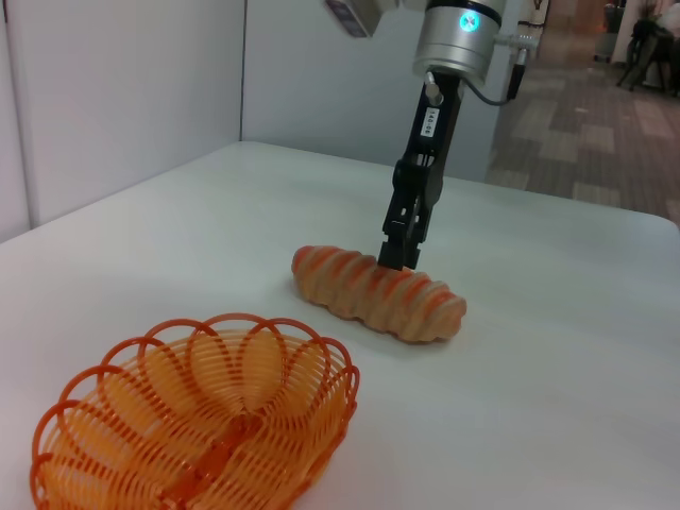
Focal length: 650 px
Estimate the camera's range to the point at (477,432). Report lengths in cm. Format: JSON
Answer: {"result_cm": 37.7}
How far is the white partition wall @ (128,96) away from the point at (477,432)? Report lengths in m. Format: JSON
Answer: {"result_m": 0.479}
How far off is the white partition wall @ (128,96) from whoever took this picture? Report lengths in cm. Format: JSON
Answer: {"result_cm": 65.3}
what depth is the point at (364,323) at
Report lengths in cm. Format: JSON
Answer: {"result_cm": 47.1}
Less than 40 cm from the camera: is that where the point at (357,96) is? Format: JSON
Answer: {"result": false}
